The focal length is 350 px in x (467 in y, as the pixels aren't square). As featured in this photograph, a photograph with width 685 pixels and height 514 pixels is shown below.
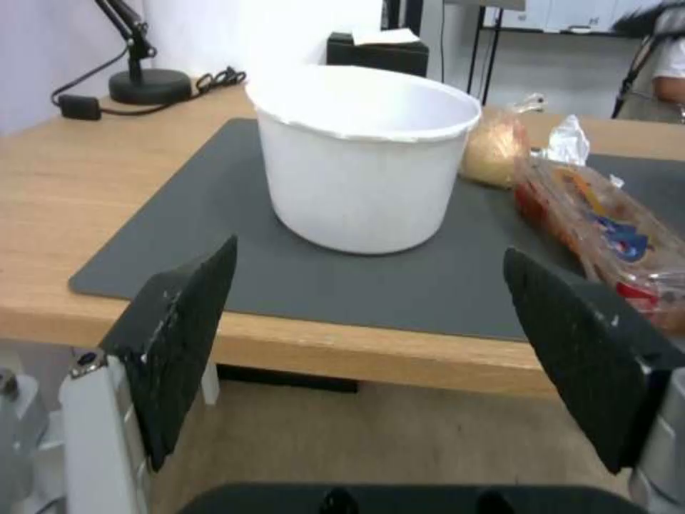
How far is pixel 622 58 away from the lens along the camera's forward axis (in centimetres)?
275.9

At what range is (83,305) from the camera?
26.7 centimetres

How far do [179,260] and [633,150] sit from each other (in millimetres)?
768

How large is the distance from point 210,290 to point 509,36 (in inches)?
128.95

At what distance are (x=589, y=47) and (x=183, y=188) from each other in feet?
11.146

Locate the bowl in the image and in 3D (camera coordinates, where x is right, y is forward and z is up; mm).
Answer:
[364, 157], at (17, 279, 60)

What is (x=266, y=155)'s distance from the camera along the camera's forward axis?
32.7 centimetres

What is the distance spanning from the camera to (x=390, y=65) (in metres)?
0.687

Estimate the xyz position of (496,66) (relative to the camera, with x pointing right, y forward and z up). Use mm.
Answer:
(1265, 2847, 1181)

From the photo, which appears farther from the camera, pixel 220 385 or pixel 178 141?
pixel 220 385

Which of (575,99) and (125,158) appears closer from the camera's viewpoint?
(125,158)

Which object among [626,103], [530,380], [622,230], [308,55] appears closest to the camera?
[530,380]

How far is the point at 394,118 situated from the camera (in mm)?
447

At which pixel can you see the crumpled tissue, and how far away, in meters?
[569, 141], 0.534 meters

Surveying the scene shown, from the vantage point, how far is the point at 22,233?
33.1 cm

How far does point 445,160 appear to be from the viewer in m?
0.302

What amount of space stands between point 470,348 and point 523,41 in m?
3.159

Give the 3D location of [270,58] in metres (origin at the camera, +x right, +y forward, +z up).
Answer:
(-0.172, 0.827, 0.356)

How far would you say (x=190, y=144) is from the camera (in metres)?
0.521
